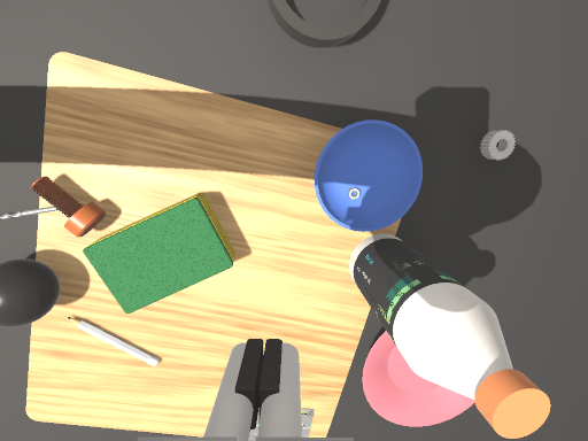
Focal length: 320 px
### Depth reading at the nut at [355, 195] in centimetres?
30.3 centimeters

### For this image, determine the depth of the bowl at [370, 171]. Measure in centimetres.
30.1 centimeters

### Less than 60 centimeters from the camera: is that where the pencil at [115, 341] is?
yes

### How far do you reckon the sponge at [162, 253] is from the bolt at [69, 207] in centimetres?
8.4 centimeters

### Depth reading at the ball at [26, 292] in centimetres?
25.3 centimeters

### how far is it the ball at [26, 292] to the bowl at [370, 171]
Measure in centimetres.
30.8 centimeters

